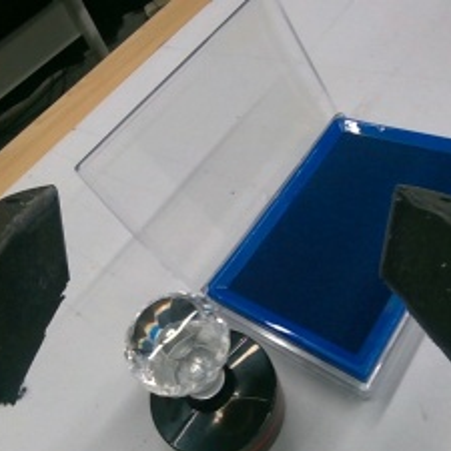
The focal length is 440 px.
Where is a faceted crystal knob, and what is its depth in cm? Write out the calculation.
Location: (177, 337)
Opposite edges: (127, 342), (229, 348)
Size in pixels = √((229 - 127)² + (348 - 342)²) = 102 px
True size ≈ 3.3 cm
Depth = focal length · true size / size in pixels = 440 · 3.3 / 102 = 14.2 cm
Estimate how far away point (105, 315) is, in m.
0.241
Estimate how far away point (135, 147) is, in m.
0.191
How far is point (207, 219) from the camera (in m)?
0.257
